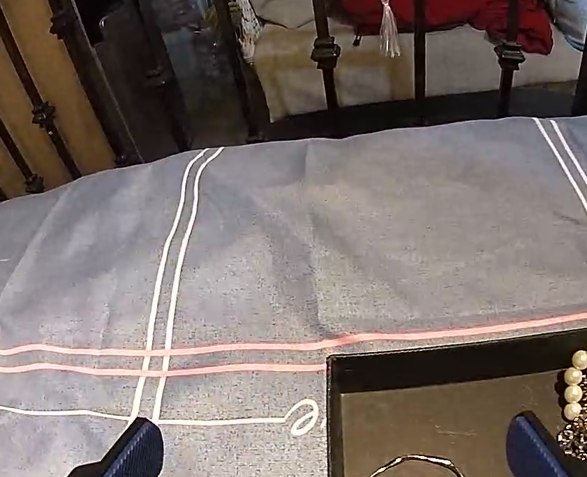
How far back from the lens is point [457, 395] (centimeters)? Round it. I'd say 20 centimeters.
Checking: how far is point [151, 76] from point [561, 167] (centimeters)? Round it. My estimate is 49 centimeters.
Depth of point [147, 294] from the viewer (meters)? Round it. 0.27 meters or so.
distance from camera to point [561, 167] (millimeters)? Maybe 292 millimeters.
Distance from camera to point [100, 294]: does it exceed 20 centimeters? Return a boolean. true
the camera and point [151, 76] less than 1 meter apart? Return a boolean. true
